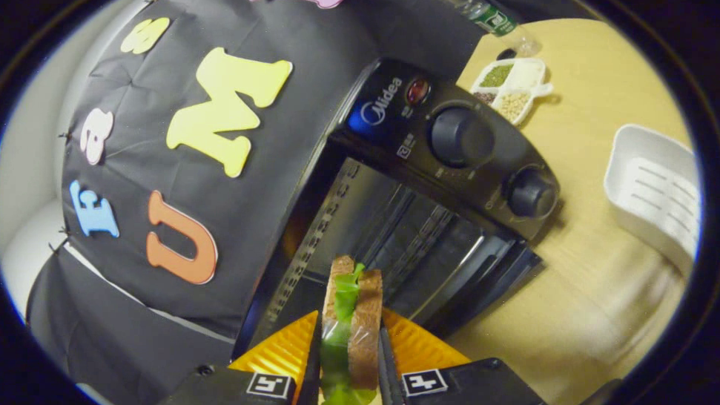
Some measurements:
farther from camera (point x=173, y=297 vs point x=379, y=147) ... point x=173, y=297
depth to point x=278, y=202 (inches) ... 22
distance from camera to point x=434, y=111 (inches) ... 4
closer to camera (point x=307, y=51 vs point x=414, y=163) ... point x=414, y=163
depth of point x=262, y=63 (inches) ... 18
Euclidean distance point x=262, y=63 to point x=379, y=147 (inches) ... 21
